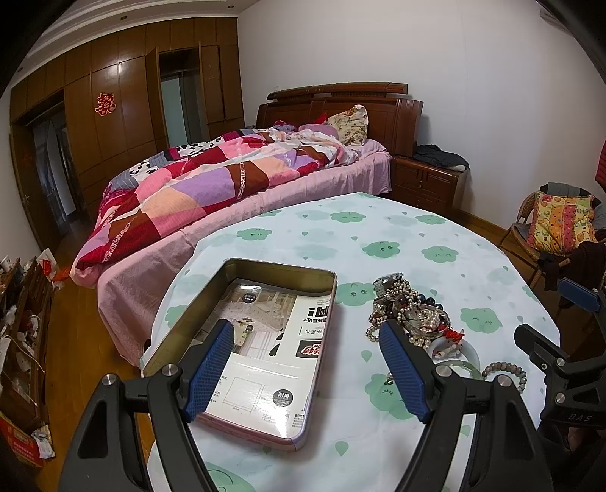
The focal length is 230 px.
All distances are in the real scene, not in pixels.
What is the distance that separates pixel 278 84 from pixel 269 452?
3239 mm

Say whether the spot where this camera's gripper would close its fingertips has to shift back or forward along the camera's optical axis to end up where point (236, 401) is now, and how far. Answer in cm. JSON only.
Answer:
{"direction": "forward", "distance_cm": 5.3}

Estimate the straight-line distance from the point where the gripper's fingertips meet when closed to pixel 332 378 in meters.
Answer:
0.118

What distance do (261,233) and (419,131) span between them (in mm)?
1843

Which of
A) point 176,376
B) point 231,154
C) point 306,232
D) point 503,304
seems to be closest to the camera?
point 176,376

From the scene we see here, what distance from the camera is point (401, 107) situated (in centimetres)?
138.9

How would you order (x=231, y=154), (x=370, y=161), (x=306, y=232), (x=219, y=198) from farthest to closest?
(x=370, y=161) → (x=231, y=154) → (x=219, y=198) → (x=306, y=232)

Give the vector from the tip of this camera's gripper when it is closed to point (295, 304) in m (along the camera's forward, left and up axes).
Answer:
(0.161, 0.012, -0.021)

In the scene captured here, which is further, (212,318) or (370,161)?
(370,161)

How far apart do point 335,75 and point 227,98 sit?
1836 millimetres

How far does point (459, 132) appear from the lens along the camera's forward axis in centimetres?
130.8

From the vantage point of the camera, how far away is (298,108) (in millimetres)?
2078

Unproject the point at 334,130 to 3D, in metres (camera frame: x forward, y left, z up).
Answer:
(1.616, -0.228, 1.025)

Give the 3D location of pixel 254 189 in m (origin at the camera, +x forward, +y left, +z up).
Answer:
(0.994, 0.229, 0.319)

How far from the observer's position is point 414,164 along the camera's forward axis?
56.13 inches

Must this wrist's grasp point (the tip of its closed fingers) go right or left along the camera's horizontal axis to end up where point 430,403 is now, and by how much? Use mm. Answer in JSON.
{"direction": "right", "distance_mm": 41}

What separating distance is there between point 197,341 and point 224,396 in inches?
3.01

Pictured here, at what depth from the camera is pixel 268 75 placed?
2322 millimetres

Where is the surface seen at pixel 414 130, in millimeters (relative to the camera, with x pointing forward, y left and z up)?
(1420, -822, 987)

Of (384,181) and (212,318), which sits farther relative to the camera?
(384,181)

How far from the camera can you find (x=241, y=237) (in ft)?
1.387

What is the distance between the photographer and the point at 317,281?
289mm

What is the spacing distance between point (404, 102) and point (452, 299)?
5.781 feet

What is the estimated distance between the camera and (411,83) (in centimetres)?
134.8

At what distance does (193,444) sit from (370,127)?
2.024 meters

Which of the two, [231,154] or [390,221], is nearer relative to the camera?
[390,221]

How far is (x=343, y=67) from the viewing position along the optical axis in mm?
1661
